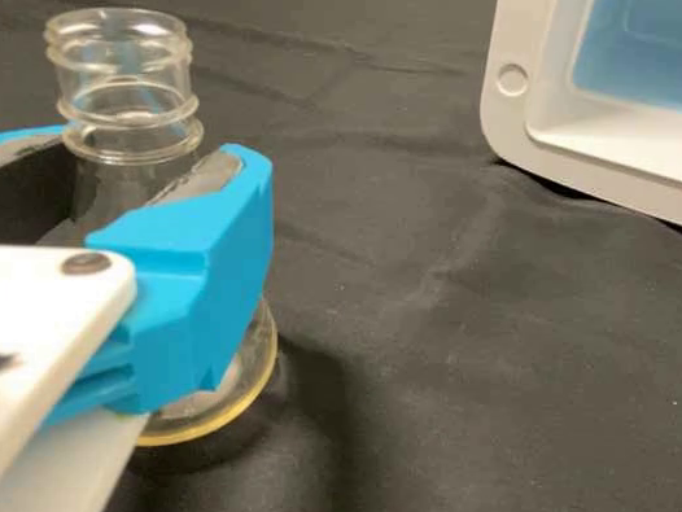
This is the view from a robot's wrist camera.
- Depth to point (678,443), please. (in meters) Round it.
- Close to 0.21 meters.
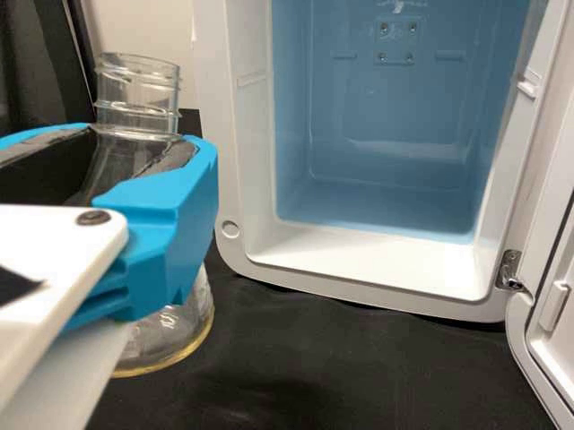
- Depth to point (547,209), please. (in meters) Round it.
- Close to 0.24 meters.
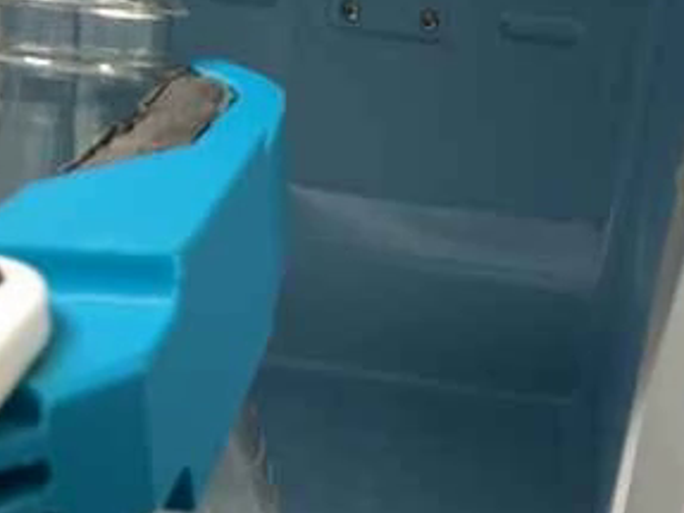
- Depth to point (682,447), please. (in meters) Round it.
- Close to 0.22 meters.
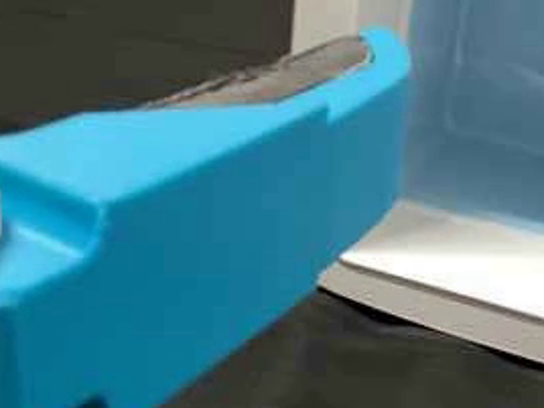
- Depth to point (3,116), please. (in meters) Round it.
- Close to 0.67 meters.
